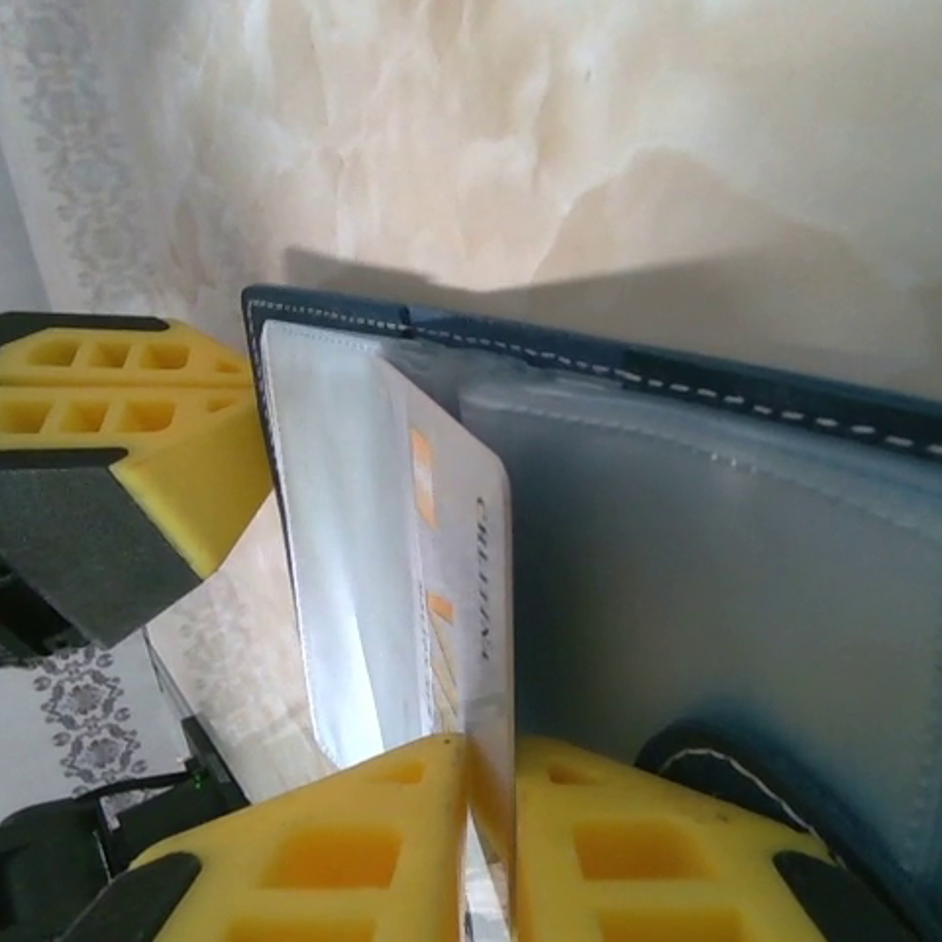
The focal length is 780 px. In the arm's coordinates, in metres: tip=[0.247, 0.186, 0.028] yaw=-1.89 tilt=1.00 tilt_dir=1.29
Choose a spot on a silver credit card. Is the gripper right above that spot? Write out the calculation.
Silver credit card: at (456, 552)
Where the gripper would land: (578, 725)
Offset right in the picture ≈ -0.012 m
Offset up in the picture ≈ 0.024 m
Picture right, in the arm's axes = (cos(yaw), sin(yaw)) = (cos(-1.89), sin(-1.89)) = (-0.314, -0.949)
Picture up, in the arm's axes = (-sin(yaw), cos(yaw)) = (0.949, -0.314)
Move = offset right × picture right + offset up × picture up = -0.012 × (-0.314, -0.949) + 0.024 × (0.949, -0.314) = (0.027, 0.004) m
New position = tip + move = (0.247, 0.186) + (0.027, 0.004) = (0.274, 0.190) m
Length of the move = √(0.027² + 0.004²) = 0.027 m
Lined up (within 0.02 m)? 0.027 ≥ 0.02, so no
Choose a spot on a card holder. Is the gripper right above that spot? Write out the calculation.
Card holder: at (740, 570)
Where the gripper would land: (578, 725)
Offset right in the picture ≈ 0.017 m
Offset up in the picture ≈ 0.033 m
Picture right, in the arm's axes = (cos(yaw), sin(yaw)) = (cos(-1.89), sin(-1.89)) = (-0.314, -0.949)
Picture up, in the arm's axes = (-sin(yaw), cos(yaw)) = (0.949, -0.314)
Move = offset right × picture right + offset up × picture up = 0.017 × (-0.314, -0.949) + 0.033 × (0.949, -0.314) = (0.026, -0.026) m
New position = tip + move = (0.247, 0.186) + (0.026, -0.026) = (0.273, 0.160) m
Length of the move = √(0.026² + (-0.026)²) = 0.037 m
Lined up (within 0.02 m)? 0.037 ≥ 0.02, so no
